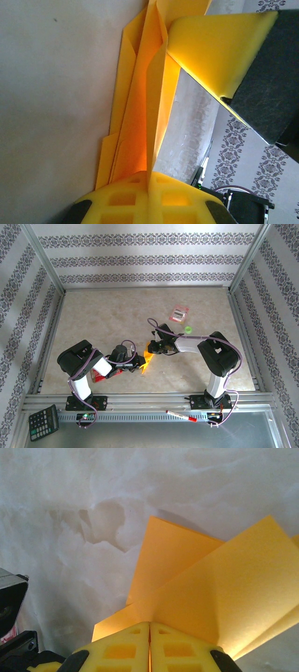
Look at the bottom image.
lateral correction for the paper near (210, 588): Right.
